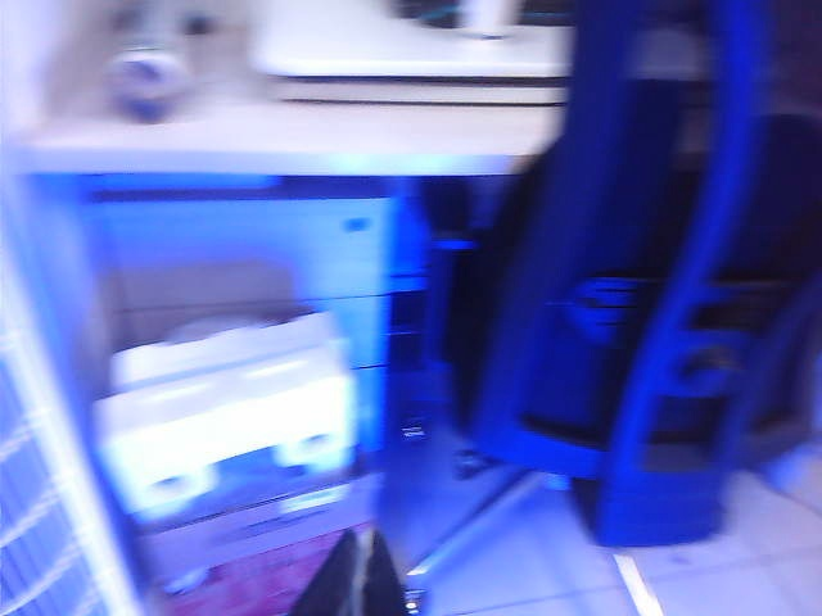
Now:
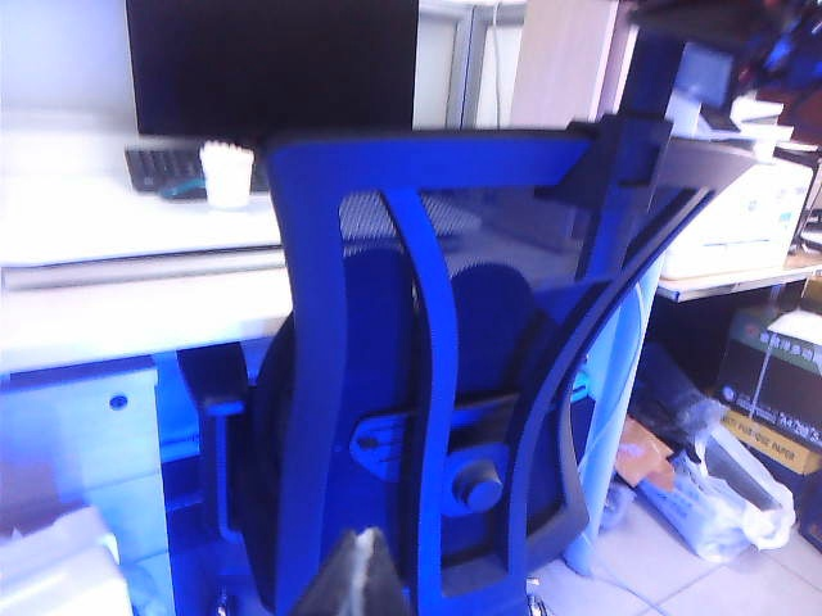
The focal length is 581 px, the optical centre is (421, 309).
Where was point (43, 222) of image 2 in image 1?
[309, 39]
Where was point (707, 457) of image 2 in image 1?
out of view
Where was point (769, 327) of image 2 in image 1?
out of view
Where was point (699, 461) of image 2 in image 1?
out of view
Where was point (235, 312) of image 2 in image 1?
[476, 148]
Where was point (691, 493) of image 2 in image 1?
out of view
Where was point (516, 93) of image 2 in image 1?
out of view
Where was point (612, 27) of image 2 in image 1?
out of view
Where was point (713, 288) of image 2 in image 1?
out of view
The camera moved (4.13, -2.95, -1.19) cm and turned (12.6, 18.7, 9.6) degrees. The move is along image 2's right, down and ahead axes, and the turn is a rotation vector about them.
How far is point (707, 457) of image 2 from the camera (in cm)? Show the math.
Match in image 1: out of view, so can't triangulate
Depth by eye: about 148.1 cm
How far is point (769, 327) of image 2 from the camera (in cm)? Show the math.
Match in image 1: out of view, so can't triangulate
Depth by eye: about 142.7 cm
